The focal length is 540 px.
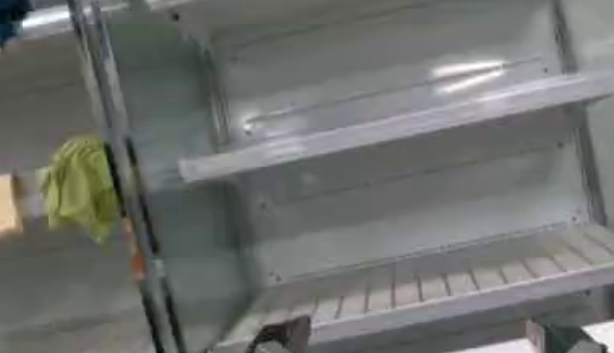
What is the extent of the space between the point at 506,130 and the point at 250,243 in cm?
73.4

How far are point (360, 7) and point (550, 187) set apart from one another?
675 millimetres

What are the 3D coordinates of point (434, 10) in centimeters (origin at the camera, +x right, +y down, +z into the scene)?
(33.1, -42.7, 136.1)

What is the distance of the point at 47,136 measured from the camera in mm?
1525

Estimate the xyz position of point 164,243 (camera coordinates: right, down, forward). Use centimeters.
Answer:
(-25.6, 12.4, 102.4)

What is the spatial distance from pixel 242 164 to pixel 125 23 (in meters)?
0.327

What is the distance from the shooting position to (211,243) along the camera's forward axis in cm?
124.3

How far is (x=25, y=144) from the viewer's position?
1.536 meters

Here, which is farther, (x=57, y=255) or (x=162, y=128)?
(x=57, y=255)

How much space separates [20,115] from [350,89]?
87.0 cm

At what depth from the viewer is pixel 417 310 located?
1037 millimetres

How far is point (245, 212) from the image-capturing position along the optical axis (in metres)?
1.449

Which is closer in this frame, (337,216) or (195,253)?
(195,253)

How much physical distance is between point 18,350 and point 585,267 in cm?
137.0

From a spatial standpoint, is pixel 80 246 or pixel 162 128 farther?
pixel 80 246

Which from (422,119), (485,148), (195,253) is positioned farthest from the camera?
(485,148)

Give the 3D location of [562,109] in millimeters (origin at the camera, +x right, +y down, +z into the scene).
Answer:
(652, -173, 1292)

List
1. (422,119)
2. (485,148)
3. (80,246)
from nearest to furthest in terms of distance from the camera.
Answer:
1. (422,119)
2. (485,148)
3. (80,246)

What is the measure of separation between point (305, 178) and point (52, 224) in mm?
582

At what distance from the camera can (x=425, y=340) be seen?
1375 millimetres

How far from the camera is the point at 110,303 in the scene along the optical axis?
152.8 centimetres

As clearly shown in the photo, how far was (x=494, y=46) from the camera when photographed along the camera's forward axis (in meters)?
1.343

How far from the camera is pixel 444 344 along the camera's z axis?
53.86 inches
